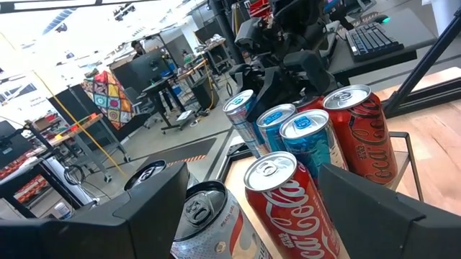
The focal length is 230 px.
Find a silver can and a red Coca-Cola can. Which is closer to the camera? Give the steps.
Silver can: pixel (269, 121), depth ≈ 28.4 cm
Red Coca-Cola can: pixel (281, 191), depth ≈ 19.6 cm
Comparison: 19.6 < 28.4
Answer: red Coca-Cola can
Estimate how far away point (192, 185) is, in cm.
19.3
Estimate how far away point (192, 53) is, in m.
5.05
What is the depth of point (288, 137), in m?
0.23
